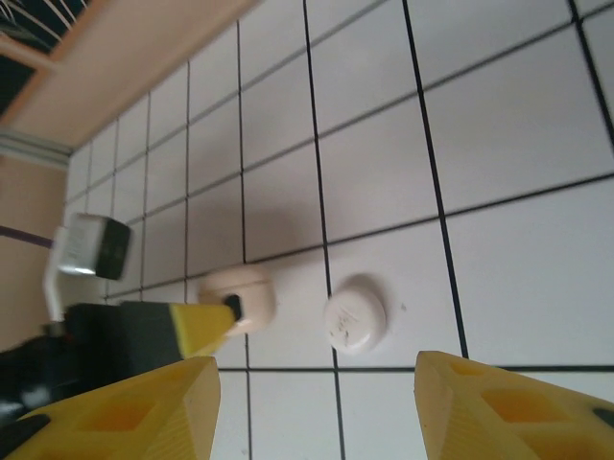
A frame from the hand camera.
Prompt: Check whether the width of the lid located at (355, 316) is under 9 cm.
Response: yes

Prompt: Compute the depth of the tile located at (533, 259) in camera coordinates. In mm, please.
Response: ~223 mm

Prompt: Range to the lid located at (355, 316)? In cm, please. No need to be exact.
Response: ~27 cm

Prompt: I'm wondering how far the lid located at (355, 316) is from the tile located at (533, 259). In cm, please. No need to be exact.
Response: ~12 cm

